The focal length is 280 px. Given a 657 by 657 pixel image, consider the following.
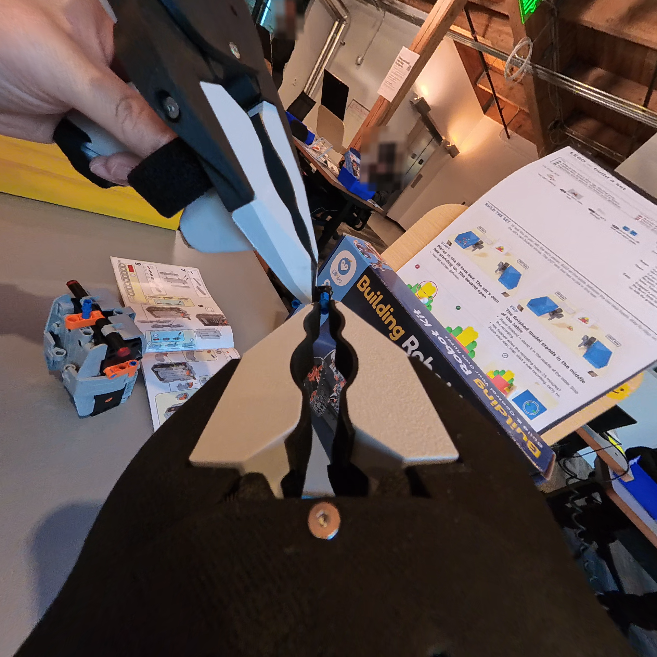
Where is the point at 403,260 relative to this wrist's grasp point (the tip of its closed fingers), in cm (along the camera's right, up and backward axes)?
(11.9, 9.4, -28.0)

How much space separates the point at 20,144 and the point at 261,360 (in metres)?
0.488

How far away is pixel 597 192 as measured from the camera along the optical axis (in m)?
0.389

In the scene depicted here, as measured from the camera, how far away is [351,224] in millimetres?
2962

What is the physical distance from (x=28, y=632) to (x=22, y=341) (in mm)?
231

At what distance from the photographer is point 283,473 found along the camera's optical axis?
0.074 m

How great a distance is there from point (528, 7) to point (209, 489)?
4.772 m

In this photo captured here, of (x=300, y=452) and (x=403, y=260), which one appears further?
(x=403, y=260)

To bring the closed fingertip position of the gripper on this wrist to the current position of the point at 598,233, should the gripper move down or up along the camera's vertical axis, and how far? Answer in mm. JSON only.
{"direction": "up", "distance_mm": 109}

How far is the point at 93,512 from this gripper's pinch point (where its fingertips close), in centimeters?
25.4

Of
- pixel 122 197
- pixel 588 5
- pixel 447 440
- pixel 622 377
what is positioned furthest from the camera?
pixel 588 5

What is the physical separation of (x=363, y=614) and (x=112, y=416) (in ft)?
1.053

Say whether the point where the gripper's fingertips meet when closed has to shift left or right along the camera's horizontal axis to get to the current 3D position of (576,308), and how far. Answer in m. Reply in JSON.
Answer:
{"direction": "right", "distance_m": 0.308}

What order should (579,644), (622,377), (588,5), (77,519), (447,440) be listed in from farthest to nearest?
(588,5) → (622,377) → (77,519) → (447,440) → (579,644)

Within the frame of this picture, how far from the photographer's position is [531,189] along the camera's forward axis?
1.271 ft

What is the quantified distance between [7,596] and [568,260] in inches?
23.58

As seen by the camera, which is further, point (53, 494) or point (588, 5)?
point (588, 5)

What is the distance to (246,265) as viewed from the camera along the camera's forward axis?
600 millimetres

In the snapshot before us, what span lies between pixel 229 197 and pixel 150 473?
101 millimetres

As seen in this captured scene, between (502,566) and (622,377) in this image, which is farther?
(622,377)

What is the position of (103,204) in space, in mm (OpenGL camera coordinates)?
(-355, 196, -435)

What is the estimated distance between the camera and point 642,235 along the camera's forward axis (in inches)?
13.91

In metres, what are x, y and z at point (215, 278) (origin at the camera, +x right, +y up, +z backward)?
(-0.207, 0.091, -0.506)

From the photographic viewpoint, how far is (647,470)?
1.325 m

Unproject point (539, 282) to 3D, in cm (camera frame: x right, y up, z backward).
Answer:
(27.4, 6.0, -35.9)

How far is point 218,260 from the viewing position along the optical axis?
1.794 feet

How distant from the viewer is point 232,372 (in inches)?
3.52
